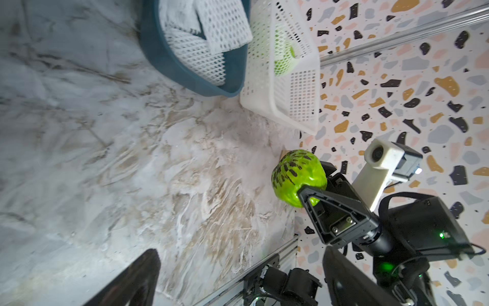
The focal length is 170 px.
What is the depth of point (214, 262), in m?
0.352
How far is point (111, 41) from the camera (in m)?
0.203
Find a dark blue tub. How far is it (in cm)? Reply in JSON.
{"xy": [157, 50], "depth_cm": 20.5}
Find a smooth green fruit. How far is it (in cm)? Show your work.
Location: (299, 170)
Endpoints: (275, 195), (319, 160)
Size in the image = sqrt((319 - 275)**2 + (195 - 160)**2) = 56 px
Physical size ~ 6.9 cm
Distance = focal length * physical size / size in the image = 170 * 6.9 / 56 = 20.9 cm
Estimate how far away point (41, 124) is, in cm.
16.2
